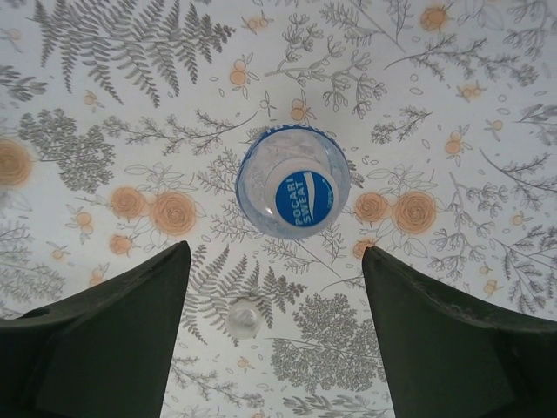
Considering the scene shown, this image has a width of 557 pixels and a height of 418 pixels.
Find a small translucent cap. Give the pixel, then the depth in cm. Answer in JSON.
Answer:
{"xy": [243, 318], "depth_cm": 32.3}

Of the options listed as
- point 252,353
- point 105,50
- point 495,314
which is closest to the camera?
point 495,314

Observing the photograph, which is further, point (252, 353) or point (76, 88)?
point (252, 353)

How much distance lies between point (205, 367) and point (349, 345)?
141 millimetres

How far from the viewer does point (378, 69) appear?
0.285 meters

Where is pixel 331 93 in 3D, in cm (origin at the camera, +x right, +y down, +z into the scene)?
(4.3, -9.6, 28.8)

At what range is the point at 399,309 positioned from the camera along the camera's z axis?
104 millimetres

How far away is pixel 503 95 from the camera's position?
0.291 meters

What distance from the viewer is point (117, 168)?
295 millimetres

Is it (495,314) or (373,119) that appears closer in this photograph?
(495,314)

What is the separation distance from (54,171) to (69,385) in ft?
0.929

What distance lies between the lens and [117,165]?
29.4 centimetres

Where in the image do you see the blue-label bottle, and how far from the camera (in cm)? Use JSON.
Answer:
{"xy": [293, 191], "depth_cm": 14.2}

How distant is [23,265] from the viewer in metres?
0.308

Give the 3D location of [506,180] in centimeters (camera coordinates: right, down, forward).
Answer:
(20.4, -2.4, 30.5)

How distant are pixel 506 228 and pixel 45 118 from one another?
16.45 inches

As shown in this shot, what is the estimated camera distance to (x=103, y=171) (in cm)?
29.5

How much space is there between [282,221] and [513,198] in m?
0.267

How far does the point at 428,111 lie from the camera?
0.293 m
